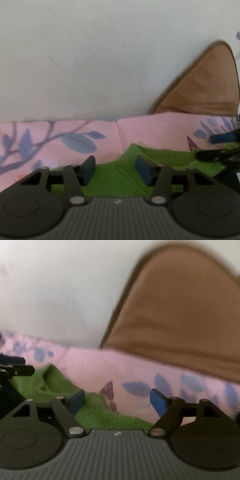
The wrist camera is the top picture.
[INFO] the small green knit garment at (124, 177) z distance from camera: 0.146 m
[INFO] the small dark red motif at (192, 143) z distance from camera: 0.216 m
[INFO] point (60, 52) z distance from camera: 0.143 m
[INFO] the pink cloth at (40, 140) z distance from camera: 0.172 m
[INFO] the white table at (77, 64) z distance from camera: 0.163 m
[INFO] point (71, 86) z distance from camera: 0.182 m
